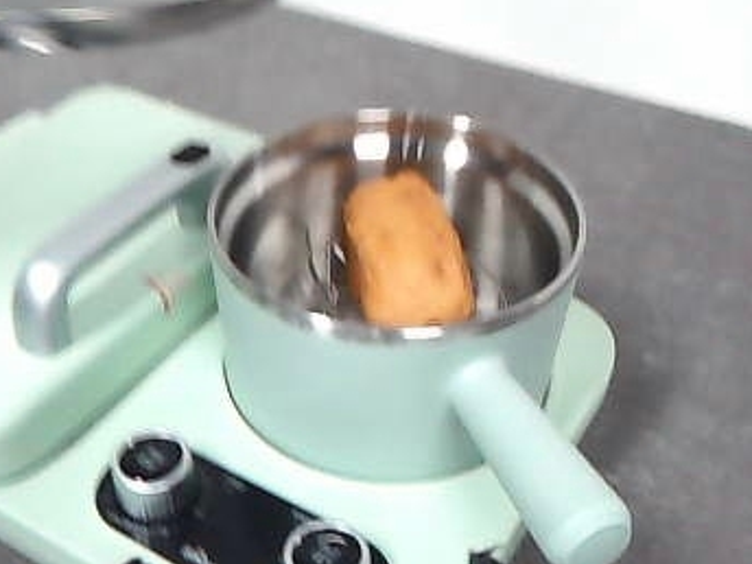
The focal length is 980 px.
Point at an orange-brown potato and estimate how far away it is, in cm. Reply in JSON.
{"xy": [407, 267], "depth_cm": 39.5}
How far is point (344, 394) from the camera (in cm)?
37.8
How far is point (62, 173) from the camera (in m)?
0.523
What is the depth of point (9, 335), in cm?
42.7
